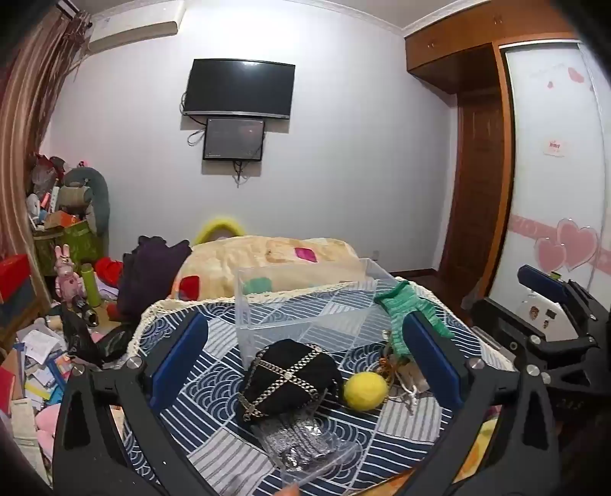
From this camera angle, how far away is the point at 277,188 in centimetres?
160.5

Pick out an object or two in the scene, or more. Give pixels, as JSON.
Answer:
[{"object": "pale fleece blanket", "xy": [267, 263]}]

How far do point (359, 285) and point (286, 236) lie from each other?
1297 mm

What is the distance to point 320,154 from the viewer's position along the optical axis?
1.614 meters

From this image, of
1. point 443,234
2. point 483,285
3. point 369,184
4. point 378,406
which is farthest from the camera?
point 443,234

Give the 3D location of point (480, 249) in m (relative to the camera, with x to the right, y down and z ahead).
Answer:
(1.592, 0.022, 1.722)

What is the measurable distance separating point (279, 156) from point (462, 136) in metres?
1.858

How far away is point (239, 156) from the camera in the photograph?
1.388 metres

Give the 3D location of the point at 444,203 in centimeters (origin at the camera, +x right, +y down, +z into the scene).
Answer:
(145.0, -45.3, 213.6)

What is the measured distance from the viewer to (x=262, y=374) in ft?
0.638

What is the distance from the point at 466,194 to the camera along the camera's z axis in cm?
185.7

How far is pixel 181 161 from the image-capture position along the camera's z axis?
1.341 meters

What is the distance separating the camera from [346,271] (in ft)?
1.479

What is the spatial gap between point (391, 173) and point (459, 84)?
1244 millimetres

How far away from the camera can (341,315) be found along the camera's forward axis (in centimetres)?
27.7

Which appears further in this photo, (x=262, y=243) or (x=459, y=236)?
(x=459, y=236)

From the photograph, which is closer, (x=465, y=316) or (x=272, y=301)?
(x=272, y=301)

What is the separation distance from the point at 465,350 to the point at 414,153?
2.002 m
